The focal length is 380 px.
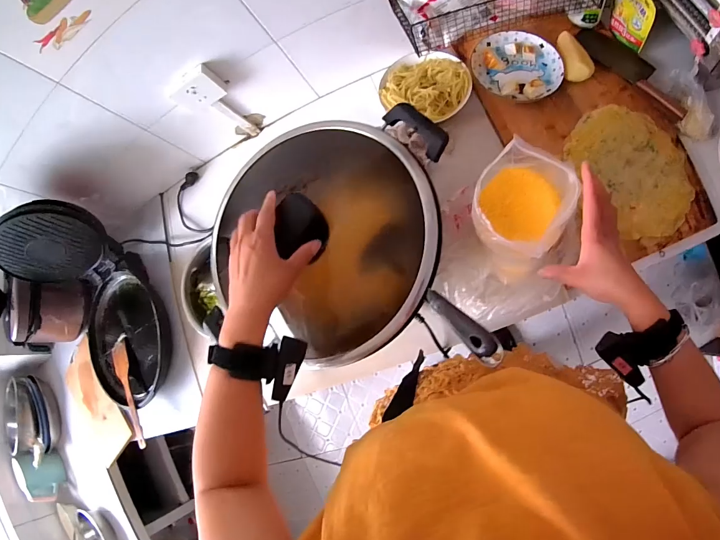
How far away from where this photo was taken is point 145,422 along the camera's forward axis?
0.851 m

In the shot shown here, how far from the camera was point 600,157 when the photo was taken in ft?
1.839

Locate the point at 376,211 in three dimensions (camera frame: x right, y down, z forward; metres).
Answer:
(0.025, -0.092, 0.602)

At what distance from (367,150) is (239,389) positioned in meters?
0.491

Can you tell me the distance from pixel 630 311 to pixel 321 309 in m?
0.406

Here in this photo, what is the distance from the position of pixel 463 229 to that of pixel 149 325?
74.8cm

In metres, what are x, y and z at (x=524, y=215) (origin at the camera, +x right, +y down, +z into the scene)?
(0.222, -0.077, 0.484)

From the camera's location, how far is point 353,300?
1.851 feet

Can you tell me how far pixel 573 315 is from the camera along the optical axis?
1205 millimetres

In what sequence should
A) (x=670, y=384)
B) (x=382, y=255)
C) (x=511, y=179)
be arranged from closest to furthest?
(x=670, y=384)
(x=511, y=179)
(x=382, y=255)

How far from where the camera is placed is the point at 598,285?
1.148ft

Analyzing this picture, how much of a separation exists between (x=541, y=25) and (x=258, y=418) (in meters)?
0.881

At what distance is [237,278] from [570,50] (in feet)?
2.306

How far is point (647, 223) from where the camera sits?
53.3 centimetres

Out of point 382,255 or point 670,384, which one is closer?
point 670,384

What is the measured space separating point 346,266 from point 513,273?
10.42 inches

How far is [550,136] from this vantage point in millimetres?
620

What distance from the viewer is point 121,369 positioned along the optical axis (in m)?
0.806

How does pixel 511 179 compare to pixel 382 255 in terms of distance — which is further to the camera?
pixel 382 255

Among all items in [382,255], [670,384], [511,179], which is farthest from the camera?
[382,255]

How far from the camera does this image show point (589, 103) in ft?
1.915

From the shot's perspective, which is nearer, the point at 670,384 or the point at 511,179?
the point at 670,384

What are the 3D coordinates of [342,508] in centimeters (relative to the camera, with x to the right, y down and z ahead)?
(-1.8, 17.6, 24.5)
